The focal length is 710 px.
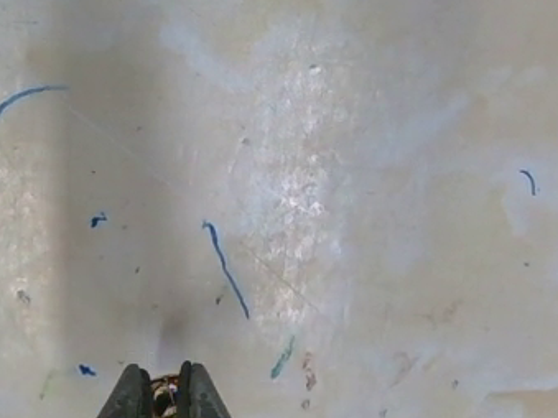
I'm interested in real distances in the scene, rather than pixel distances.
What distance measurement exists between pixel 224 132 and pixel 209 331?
4.4cm

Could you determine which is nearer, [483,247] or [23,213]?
[23,213]

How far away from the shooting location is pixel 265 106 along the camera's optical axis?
0.14 m

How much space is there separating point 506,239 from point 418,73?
0.140ft

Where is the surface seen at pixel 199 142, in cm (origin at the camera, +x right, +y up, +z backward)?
(-1.6, 1.3, -14.3)

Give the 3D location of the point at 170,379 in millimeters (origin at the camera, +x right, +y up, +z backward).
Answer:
(-24, -38, -156)

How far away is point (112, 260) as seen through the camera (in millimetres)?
147

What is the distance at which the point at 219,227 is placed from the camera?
149mm

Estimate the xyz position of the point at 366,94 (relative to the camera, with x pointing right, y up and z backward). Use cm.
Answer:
(1.7, 2.2, -14.6)

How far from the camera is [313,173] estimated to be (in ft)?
0.49

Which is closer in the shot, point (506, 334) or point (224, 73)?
point (224, 73)

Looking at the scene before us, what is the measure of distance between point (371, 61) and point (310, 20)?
0.048 feet

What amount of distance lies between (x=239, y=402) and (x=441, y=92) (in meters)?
0.08

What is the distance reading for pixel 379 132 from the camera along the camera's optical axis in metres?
0.15

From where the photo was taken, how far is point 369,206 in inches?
6.06

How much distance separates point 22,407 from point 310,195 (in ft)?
0.26

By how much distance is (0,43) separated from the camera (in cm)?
13.0

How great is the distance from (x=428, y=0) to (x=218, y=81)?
1.67 inches

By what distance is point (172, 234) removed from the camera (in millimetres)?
147

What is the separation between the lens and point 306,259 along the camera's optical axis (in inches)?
6.09

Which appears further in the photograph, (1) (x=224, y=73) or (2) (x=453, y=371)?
(2) (x=453, y=371)
